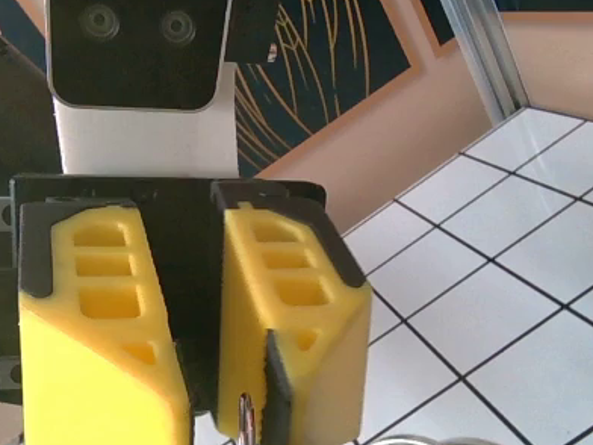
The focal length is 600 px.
Which is the more distant of the surface at (x=150, y=41) and the surface at (x=424, y=394)?
Answer:
The surface at (x=424, y=394)
Pick the nearer of the surface at (x=468, y=85) and the surface at (x=40, y=239).
Answer:
The surface at (x=40, y=239)
Is the surface at (x=106, y=244) less than 20 cm away from where the picture was taken? Answer yes or no.
Answer:
Yes
The surface at (x=254, y=88) and the surface at (x=378, y=427): which is further from the camera?
Answer:
The surface at (x=254, y=88)
